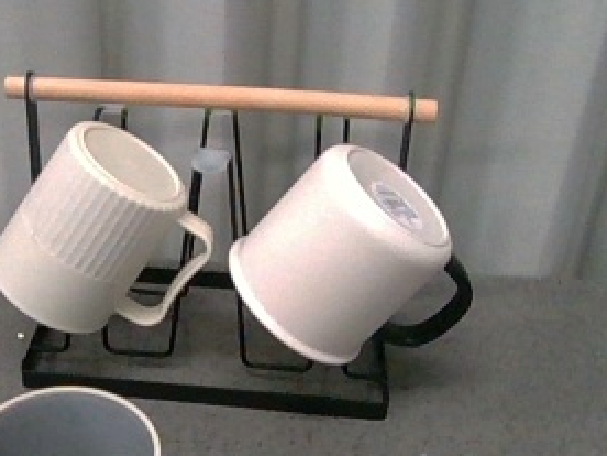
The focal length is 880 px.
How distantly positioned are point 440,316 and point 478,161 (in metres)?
0.214

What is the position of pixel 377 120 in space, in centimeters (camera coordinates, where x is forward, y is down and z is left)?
(50.9, -6.0, -4.0)

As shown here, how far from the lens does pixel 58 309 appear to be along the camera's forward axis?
1.564 feet

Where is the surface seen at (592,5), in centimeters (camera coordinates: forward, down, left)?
(61.1, -14.5, -18.6)

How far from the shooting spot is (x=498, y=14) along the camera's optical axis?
2.125 ft

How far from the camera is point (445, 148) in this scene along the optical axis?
2.288ft

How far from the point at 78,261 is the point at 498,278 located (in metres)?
0.360

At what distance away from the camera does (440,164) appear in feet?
2.312

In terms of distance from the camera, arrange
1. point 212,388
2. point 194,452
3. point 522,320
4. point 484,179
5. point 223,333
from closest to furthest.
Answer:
point 194,452 < point 212,388 < point 223,333 < point 522,320 < point 484,179

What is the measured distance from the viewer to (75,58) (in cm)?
61.4

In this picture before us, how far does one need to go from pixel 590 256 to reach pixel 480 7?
228 mm

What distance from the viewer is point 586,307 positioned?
67.7 cm

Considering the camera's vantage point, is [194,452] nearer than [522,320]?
Yes

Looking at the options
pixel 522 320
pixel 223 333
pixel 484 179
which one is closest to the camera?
pixel 223 333

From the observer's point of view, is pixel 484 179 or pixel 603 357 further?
pixel 484 179

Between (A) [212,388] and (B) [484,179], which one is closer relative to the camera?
(A) [212,388]

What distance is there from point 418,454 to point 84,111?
28.4cm

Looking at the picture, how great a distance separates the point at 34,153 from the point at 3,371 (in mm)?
144

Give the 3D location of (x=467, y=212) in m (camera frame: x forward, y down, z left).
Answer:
(0.716, -0.011, -0.126)

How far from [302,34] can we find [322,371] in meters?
0.249

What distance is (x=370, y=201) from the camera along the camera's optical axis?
45.0 centimetres

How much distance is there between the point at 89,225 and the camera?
454 millimetres

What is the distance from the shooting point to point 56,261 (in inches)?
18.21
